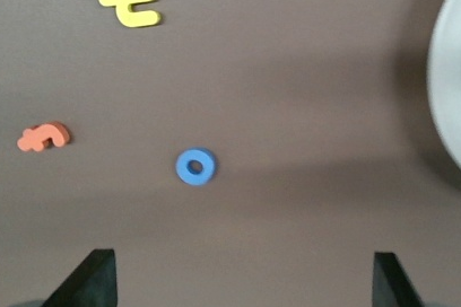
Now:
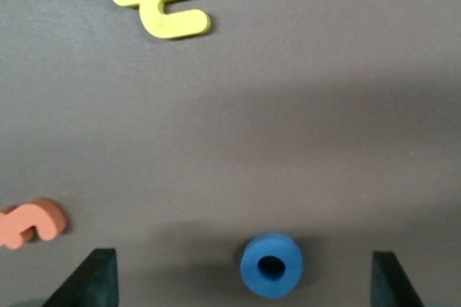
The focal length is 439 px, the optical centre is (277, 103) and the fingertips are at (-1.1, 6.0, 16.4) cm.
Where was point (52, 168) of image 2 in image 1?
[61, 103]
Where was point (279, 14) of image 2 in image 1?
[204, 13]
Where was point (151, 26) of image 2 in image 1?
[124, 19]
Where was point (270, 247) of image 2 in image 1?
[195, 155]
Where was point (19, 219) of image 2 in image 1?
[41, 133]
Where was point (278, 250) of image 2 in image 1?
[200, 156]
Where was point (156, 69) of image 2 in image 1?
[126, 45]
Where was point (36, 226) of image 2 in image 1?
[52, 138]
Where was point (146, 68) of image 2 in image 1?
[120, 44]
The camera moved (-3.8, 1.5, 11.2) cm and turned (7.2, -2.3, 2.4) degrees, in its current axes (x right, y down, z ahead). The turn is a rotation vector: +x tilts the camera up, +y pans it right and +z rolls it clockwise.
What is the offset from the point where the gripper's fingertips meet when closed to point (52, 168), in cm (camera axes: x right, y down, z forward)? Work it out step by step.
In image 1: (61, 103)
Lens distortion: small
Without the rotation = (61, 103) rotated by (-7.2, 2.3, -2.4) degrees = (82, 167)
Shift in x = 82 - 52 = 30 px
Pixels from centre = 82 - 277 = -195 px
Depth = (focal length * move right - pixels from centre * move ahead) / shift = (439 * (-3.8) - (-195) * 11.2) / 30 = (-1668.2 - (-2184)) / 30 = 515.8 / 30 = 17.2 cm
Right of the camera = (x - centre x) * depth / focal length = (52 - 277) * 17.2 / 439 = -8.8 cm
Down from the camera = (y - centre y) * depth / focal length = (168 - 103) * 17.2 / 439 = 2.5 cm
From the fingertips = (right, down, depth) - fingertips = (-8.8, 2.5, 17.2) - (-1.1, 6.0, 16.4) = (-7.7, -3.5, 0.8) cm
Between the fingers? no
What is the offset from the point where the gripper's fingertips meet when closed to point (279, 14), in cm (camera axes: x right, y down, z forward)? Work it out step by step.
In image 1: (204, 13)
Lens distortion: small
Without the rotation = (204, 13) rotated by (-7.2, 2.3, -2.4) degrees = (221, 72)
Shift in x = 221 - 279 = -58 px
Pixels from centre = 221 - 277 = -56 px
Depth = (focal length * move right - pixels from centre * move ahead) / shift = (439 * (-3.8) - (-56) * 11.2) / (-58) = (-1668.2 - (-627.2)) / (-58) = -1041 / (-58) = 17.9 cm
Right of the camera = (x - centre x) * depth / focal length = (279 - 277) * 17.9 / 439 = 0.1 cm
Down from the camera = (y - centre y) * depth / focal length = (14 - 103) * 17.9 / 439 = -3.6 cm
From the fingertips = (right, down, depth) - fingertips = (0.1, -3.6, 17.9) - (-1.1, 6.0, 16.4) = (1.2, -9.6, 1.5) cm
Between the fingers? no
